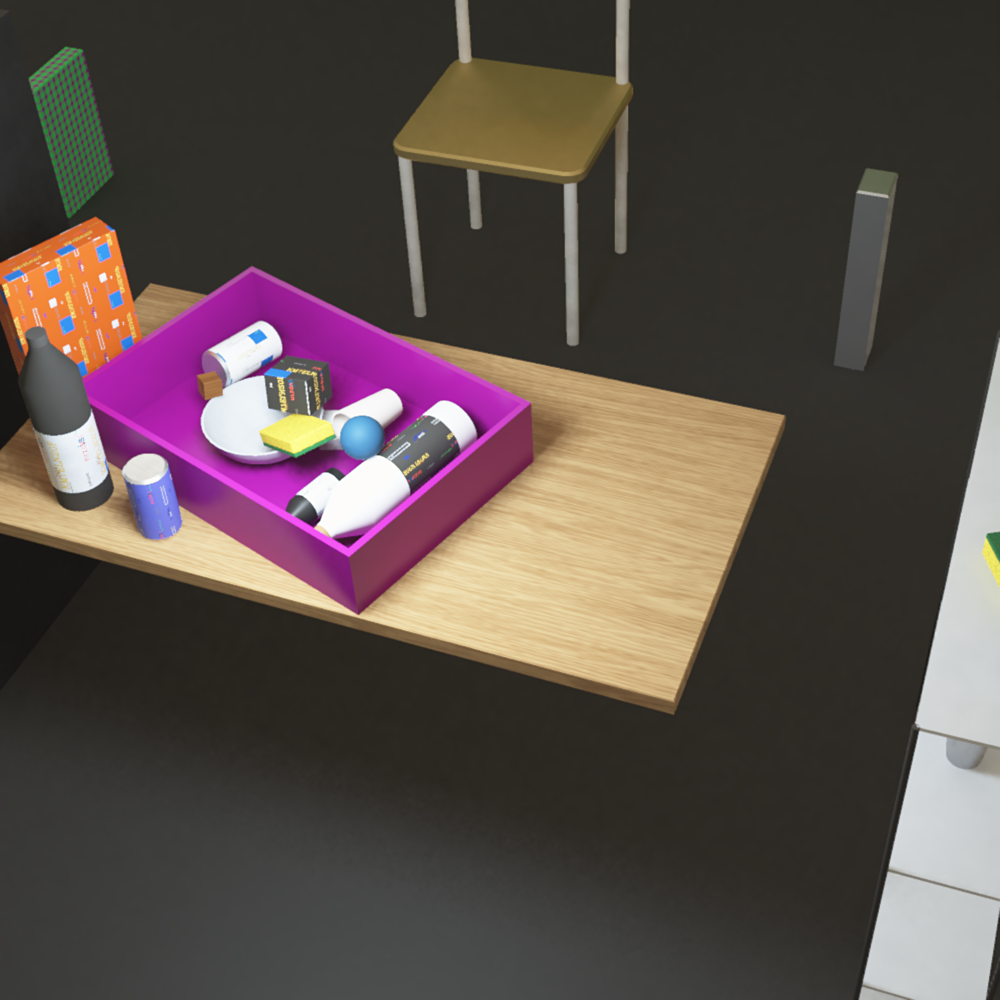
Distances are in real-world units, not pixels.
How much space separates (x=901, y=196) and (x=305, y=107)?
1.669 metres

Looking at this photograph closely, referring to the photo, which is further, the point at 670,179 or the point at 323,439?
the point at 670,179

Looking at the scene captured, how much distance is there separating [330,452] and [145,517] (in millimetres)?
316

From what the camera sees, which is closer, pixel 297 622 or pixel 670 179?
pixel 297 622

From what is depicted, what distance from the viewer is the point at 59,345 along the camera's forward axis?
7.996ft

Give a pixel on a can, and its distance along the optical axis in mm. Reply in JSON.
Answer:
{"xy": [243, 353], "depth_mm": 2511}

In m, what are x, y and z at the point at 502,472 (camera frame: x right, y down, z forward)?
(0.004, -0.042, 2.381)

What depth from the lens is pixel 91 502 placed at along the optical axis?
7.882ft

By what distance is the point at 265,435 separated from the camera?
7.867ft

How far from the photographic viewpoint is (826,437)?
335.3 centimetres

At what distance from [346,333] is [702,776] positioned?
979 mm

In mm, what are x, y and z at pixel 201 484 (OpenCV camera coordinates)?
(-439, -23, 2315)

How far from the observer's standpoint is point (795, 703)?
284.3 cm

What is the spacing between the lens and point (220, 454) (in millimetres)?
2485

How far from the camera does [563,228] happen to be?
12.993 ft

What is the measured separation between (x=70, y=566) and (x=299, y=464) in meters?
0.836

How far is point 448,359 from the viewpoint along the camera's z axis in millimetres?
2636
